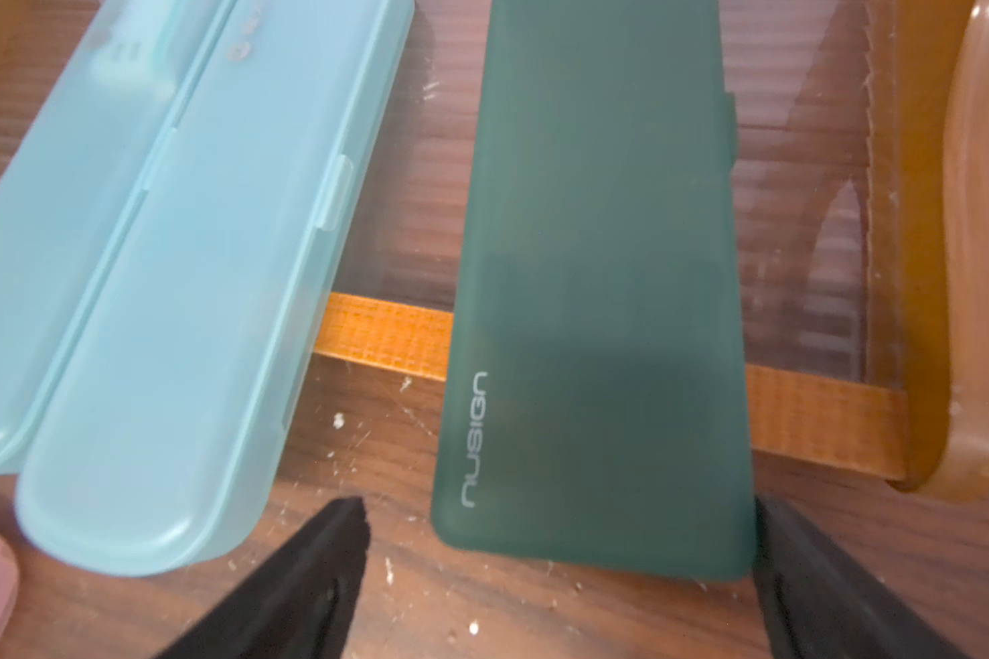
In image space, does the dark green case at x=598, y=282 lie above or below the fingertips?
In the frame, the dark green case at x=598, y=282 is above the fingertips.

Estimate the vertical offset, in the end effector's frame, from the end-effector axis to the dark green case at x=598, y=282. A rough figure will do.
Go 3 cm up.

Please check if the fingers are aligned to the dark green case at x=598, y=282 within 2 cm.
No.

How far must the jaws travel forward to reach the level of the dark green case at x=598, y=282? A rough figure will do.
4 cm in the pointing direction.

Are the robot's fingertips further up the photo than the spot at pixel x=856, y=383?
No.

